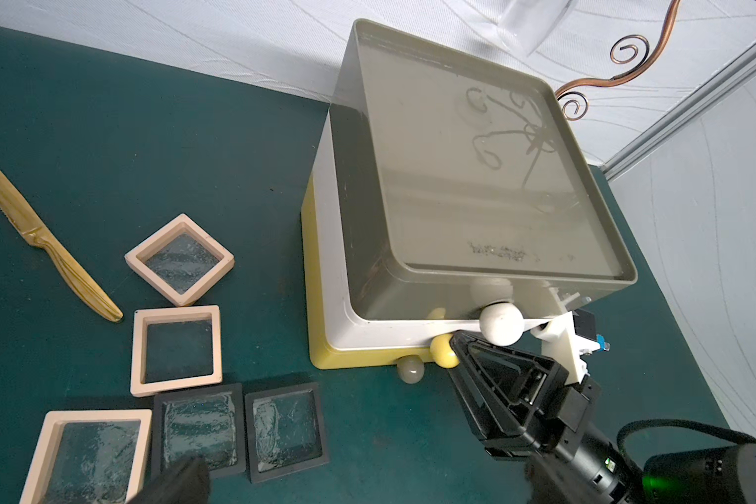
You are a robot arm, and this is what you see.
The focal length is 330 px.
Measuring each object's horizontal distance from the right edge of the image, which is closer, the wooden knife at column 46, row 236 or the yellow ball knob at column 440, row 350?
the yellow ball knob
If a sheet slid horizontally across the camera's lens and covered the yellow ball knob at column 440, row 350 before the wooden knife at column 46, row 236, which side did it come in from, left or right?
right
